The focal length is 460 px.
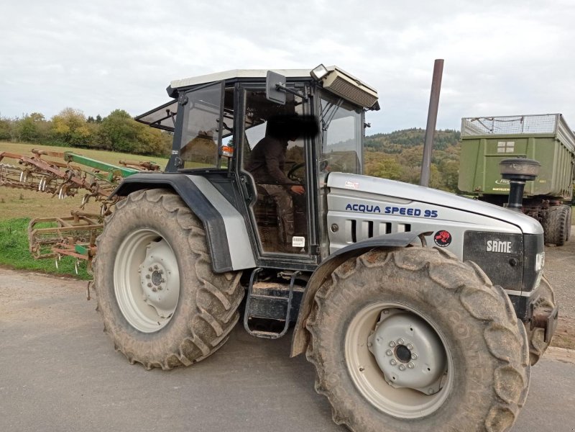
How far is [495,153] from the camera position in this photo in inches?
458

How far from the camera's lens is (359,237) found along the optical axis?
3.64 m

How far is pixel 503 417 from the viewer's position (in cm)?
248

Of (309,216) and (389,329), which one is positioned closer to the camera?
(389,329)

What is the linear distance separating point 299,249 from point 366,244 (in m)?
0.91

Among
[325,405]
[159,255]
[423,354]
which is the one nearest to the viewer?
[423,354]

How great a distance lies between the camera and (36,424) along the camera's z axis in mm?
3039

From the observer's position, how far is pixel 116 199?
6.89 metres

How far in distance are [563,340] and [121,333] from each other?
4.49m

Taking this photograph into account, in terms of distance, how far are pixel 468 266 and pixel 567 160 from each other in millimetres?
12778

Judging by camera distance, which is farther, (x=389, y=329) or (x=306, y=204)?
(x=306, y=204)

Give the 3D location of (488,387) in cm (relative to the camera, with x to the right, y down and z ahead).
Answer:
(109, 92, 250)

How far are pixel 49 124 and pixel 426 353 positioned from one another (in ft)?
122

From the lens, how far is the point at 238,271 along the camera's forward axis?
12.4ft

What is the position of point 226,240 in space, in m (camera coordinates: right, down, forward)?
(-0.49, 0.19, 3.69)

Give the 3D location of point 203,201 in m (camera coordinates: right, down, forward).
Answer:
(-0.70, -0.12, 3.83)

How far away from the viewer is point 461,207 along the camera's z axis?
11.0 feet

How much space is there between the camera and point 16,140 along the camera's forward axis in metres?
32.6

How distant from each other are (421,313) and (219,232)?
1677 millimetres

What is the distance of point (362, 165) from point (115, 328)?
109 inches

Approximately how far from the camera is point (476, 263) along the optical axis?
326cm

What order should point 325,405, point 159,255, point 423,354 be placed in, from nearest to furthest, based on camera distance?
1. point 423,354
2. point 325,405
3. point 159,255
